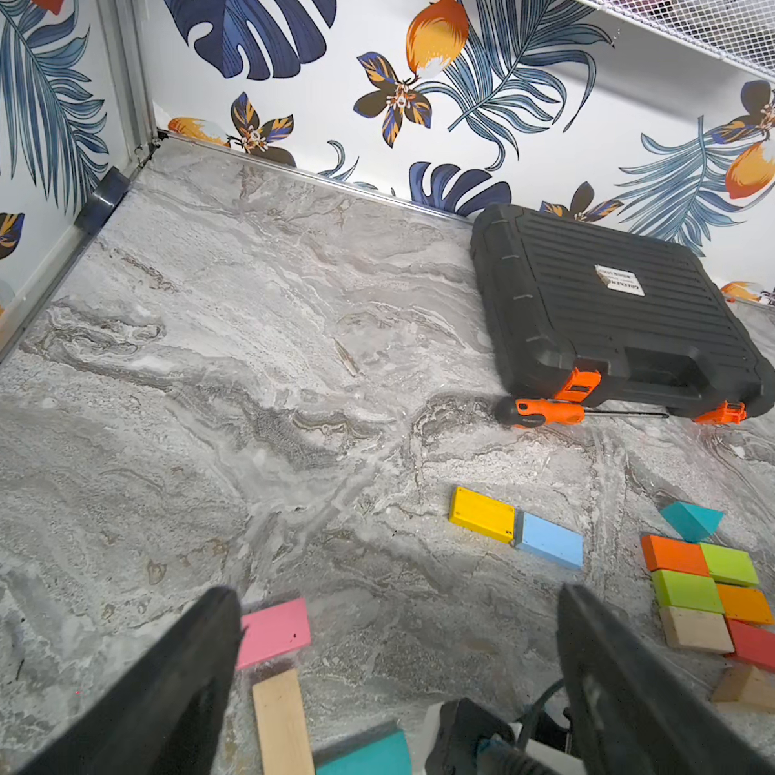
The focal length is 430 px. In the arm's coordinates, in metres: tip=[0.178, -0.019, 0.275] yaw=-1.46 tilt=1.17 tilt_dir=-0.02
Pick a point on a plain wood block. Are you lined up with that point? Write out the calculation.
Plain wood block: pixel (278, 695)
Where the gripper would land, going straight down: (288, 699)
Offset right in the picture ≈ -0.007 m
Offset up in the picture ≈ 0.002 m
Picture right, in the arm's axes = (cos(yaw), sin(yaw)) = (cos(-1.46), sin(-1.46)) = (0.111, -0.994)
Picture up, in the arm's axes = (-sin(yaw), cos(yaw)) = (0.994, 0.111)
Move = offset right × picture right + offset up × picture up = -0.007 × (0.111, -0.994) + 0.002 × (0.994, 0.111) = (0.001, 0.007) m
Target = tip + move = (0.178, -0.019) + (0.001, 0.007) = (0.179, -0.012) m
Length of the move = √(0.001² + 0.007²) = 0.007 m
Lined up (within 0.02 m)? 0.007 < 0.02, so yes
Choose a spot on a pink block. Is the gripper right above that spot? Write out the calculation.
Pink block: pixel (278, 628)
Where the gripper would land, going straight down: (288, 699)
Offset right in the picture ≈ -0.014 m
Offset up in the picture ≈ 0.039 m
Picture right, in the arm's axes = (cos(yaw), sin(yaw)) = (cos(-1.46), sin(-1.46)) = (0.111, -0.994)
Picture up, in the arm's axes = (-sin(yaw), cos(yaw)) = (0.994, 0.111)
Move = offset right × picture right + offset up × picture up = -0.014 × (0.111, -0.994) + 0.039 × (0.994, 0.111) = (0.037, 0.018) m
Target = tip + move = (0.178, -0.019) + (0.037, 0.018) = (0.215, -0.001) m
Length of the move = √(0.037² + 0.018²) = 0.041 m
Lined up (within 0.02 m)? 0.041 ≥ 0.02, so no
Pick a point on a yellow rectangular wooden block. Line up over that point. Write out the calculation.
Yellow rectangular wooden block: pixel (480, 512)
Where the gripper would land, going straight down: (288, 699)
Offset right in the picture ≈ 0.154 m
Offset up in the picture ≈ 0.133 m
Picture right, in the arm's axes = (cos(yaw), sin(yaw)) = (cos(-1.46), sin(-1.46)) = (0.111, -0.994)
Picture up, in the arm's axes = (-sin(yaw), cos(yaw)) = (0.994, 0.111)
Move = offset right × picture right + offset up × picture up = 0.154 × (0.111, -0.994) + 0.133 × (0.994, 0.111) = (0.149, -0.138) m
Target = tip + move = (0.178, -0.019) + (0.149, -0.138) = (0.327, -0.157) m
Length of the move = √(0.149² + (-0.138)²) = 0.203 m
Lined up to begin with (within 0.02 m)? 0.203 ≥ 0.02, so no
